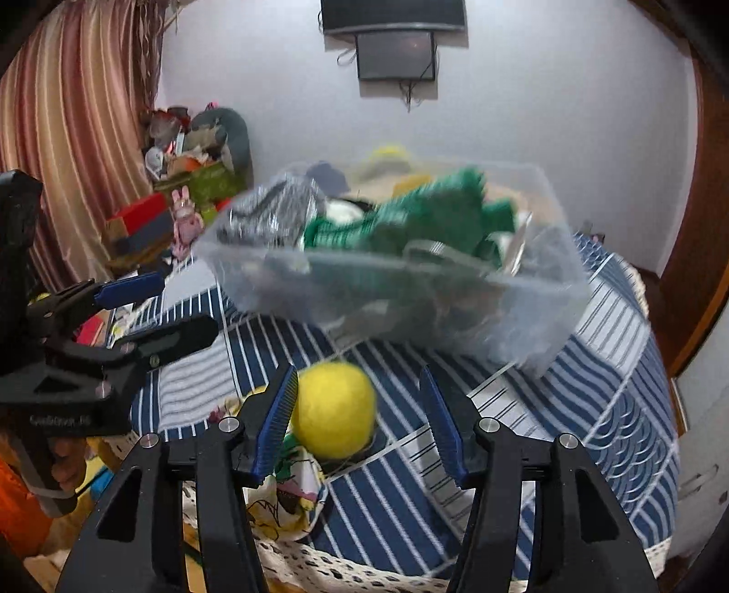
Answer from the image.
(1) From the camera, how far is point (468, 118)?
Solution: 115.3 centimetres
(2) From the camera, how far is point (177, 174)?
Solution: 122.6 centimetres
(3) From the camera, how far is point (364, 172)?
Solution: 25.8 centimetres
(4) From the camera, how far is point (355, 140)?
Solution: 139.6 centimetres
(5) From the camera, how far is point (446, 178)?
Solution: 10.3 centimetres
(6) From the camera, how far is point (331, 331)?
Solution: 19.9 centimetres
